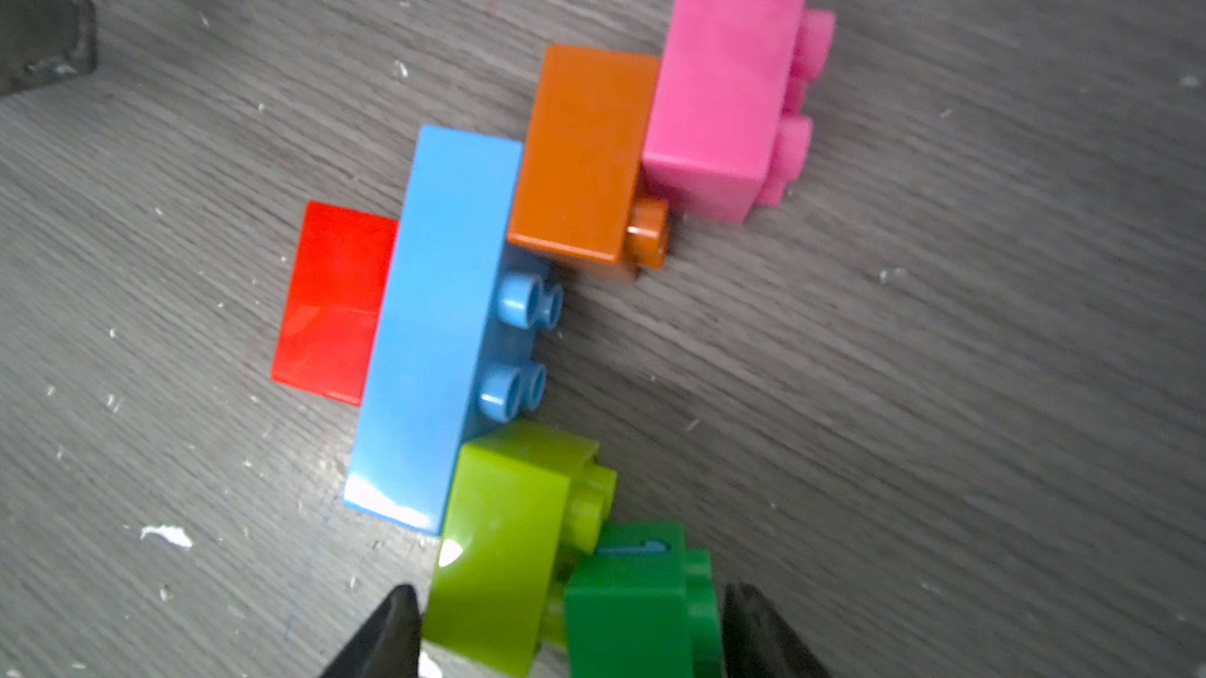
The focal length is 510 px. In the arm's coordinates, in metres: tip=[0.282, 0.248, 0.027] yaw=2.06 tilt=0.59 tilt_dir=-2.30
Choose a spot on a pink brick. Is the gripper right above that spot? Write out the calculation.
Pink brick: pixel (726, 149)
Where the gripper would land: (594, 609)
Offset right in the picture: about 0.024 m
Offset up in the picture: about 0.073 m
Picture right, in the arm's axes = (cos(yaw), sin(yaw)) = (cos(2.06), sin(2.06)) = (-0.470, 0.883)
Picture up, in the arm's axes = (-sin(yaw), cos(yaw)) = (-0.883, -0.470)
Move = offset right * picture right + offset up * picture up = 0.024 * (-0.470, 0.883) + 0.073 * (-0.883, -0.470) = (-0.076, -0.013) m
Goal = tip + move = (0.282, 0.248) + (-0.076, -0.013) = (0.206, 0.235) m
Length of the move = sqrt((-0.076)^2 + (-0.013)^2) = 0.077 m
Lined up (within 0.02 m)? 0.077 >= 0.02, so no
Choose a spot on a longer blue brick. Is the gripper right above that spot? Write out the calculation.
Longer blue brick: pixel (471, 299)
Where the gripper would land: (594, 609)
Offset right in the picture: about -0.016 m
Offset up in the picture: about 0.051 m
Picture right, in the arm's axes = (cos(yaw), sin(yaw)) = (cos(2.06), sin(2.06)) = (-0.470, 0.883)
Picture up, in the arm's axes = (-sin(yaw), cos(yaw)) = (-0.883, -0.470)
Move = offset right * picture right + offset up * picture up = -0.016 * (-0.470, 0.883) + 0.051 * (-0.883, -0.470) = (-0.038, -0.038) m
Goal = tip + move = (0.282, 0.248) + (-0.038, -0.038) = (0.244, 0.210) m
Length of the move = sqrt((-0.038)^2 + (-0.038)^2) = 0.054 m
Lined up (within 0.02 m)? 0.054 >= 0.02, so no
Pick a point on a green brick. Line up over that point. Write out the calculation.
Green brick: pixel (644, 638)
Where the gripper would land: (594, 609)
Offset right in the picture: about 0.012 m
Offset up in the picture: about 0.005 m, ignoring height (the point only appears below the landing spot because of the viewpoint)
Picture right, in the arm's axes = (cos(yaw), sin(yaw)) = (cos(2.06), sin(2.06)) = (-0.470, 0.883)
Picture up, in the arm's axes = (-sin(yaw), cos(yaw)) = (-0.883, -0.470)
Move = offset right * picture right + offset up * picture up = 0.012 * (-0.470, 0.883) + 0.005 * (-0.883, -0.470) = (-0.010, 0.008) m
Goal = tip + move = (0.282, 0.248) + (-0.010, 0.008) = (0.272, 0.256) m
Length of the move = sqrt((-0.010)^2 + 0.008^2) = 0.013 m
Already lined up (within 0.02 m)? 0.013 < 0.02, so yes
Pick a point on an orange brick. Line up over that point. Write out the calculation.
Orange brick: pixel (588, 215)
Where the gripper would land: (594, 609)
Offset right in the picture: about 0.003 m
Offset up in the picture: about 0.064 m
Picture right, in the arm's axes = (cos(yaw), sin(yaw)) = (cos(2.06), sin(2.06)) = (-0.470, 0.883)
Picture up, in the arm's axes = (-sin(yaw), cos(yaw)) = (-0.883, -0.470)
Move = offset right * picture right + offset up * picture up = 0.003 * (-0.470, 0.883) + 0.064 * (-0.883, -0.470) = (-0.058, -0.027) m
Goal = tip + move = (0.282, 0.248) + (-0.058, -0.027) = (0.224, 0.221) m
Length of the move = sqrt((-0.058)^2 + (-0.027)^2) = 0.064 m
Already lined up (within 0.02 m)? 0.064 >= 0.02, so no
